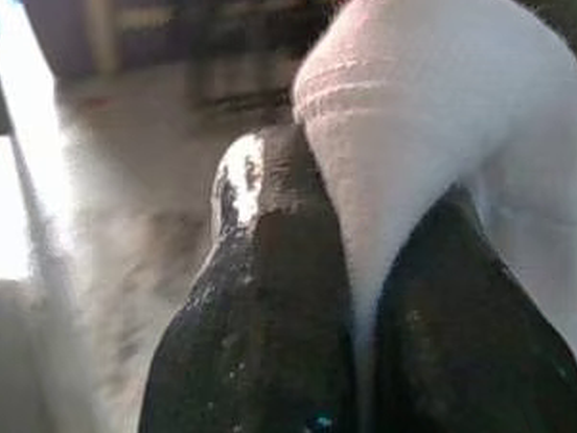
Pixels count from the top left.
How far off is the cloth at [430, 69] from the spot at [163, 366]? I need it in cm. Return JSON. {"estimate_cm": 3.8}
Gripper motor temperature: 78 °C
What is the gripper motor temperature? 78 °C
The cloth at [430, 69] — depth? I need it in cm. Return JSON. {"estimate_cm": 7.7}
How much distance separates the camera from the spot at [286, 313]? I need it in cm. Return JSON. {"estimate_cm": 6.2}
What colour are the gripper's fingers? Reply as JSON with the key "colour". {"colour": "black"}
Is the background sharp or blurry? Blurry
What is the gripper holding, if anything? It is holding a piece of white fabric between its fingers.
